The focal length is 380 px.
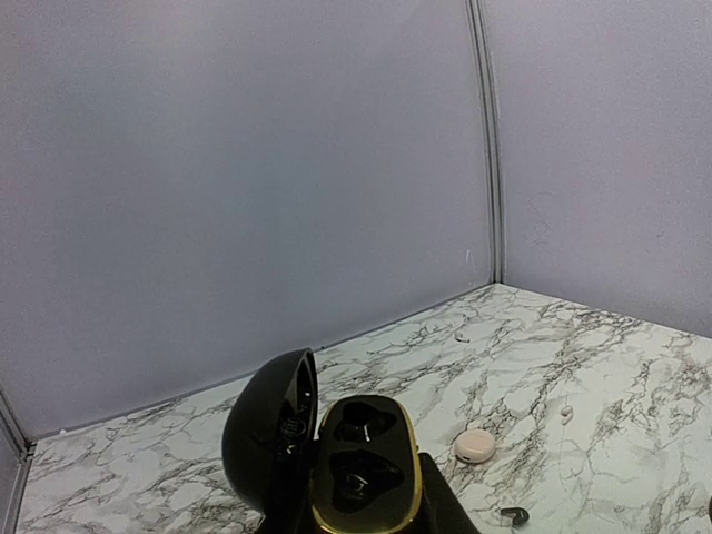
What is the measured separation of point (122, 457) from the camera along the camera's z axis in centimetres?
42.5

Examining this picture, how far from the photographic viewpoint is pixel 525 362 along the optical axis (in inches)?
22.86

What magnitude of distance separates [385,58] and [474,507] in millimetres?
809

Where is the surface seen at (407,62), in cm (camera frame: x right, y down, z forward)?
(10.1, -47.4, 74.8)

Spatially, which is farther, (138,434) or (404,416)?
(138,434)

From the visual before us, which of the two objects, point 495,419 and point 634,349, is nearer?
point 495,419

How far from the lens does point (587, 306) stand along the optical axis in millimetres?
740

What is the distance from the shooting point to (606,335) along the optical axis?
23.83 inches

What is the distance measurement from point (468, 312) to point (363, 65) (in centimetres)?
57.8

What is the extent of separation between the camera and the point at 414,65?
75.8 centimetres

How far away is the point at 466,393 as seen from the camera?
0.525 meters

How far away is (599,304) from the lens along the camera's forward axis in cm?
77.2

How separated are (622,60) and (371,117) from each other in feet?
1.851

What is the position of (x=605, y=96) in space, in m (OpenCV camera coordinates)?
(0.524, -0.384, 0.630)

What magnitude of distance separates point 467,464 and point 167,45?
2.496ft

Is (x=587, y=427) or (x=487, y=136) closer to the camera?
(x=587, y=427)

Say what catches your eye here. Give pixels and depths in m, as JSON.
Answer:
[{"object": "opened charging case", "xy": [358, 462], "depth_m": 0.081}]

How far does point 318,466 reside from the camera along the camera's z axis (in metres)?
0.077
